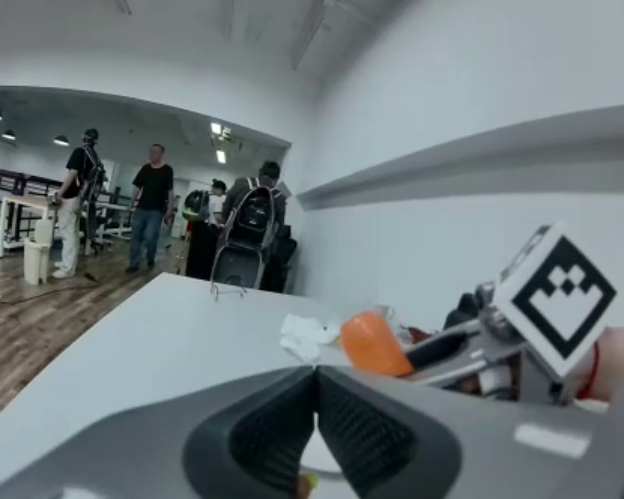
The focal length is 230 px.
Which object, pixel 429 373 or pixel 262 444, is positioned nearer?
pixel 262 444

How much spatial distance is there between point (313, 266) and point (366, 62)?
68.43 inches

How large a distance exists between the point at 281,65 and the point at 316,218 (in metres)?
1.917

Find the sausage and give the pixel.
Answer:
[373, 344]

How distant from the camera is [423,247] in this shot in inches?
36.41

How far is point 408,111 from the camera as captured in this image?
0.944 metres

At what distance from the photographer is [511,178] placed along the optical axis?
599 mm

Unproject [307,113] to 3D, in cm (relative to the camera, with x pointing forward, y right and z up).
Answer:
(245.3, -4.6, 161.0)

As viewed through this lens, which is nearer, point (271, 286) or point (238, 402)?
point (238, 402)

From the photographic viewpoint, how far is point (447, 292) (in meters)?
0.777

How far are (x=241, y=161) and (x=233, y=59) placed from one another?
6.589 ft

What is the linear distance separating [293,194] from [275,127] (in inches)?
31.77

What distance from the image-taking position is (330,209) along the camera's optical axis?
6.155 feet

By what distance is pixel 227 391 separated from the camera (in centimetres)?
7.5

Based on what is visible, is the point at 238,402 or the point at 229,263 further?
the point at 229,263

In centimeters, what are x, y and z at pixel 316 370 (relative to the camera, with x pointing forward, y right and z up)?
(10.1, 0.2, -5.8)

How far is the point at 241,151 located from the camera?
3892 mm

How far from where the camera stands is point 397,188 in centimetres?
113.9
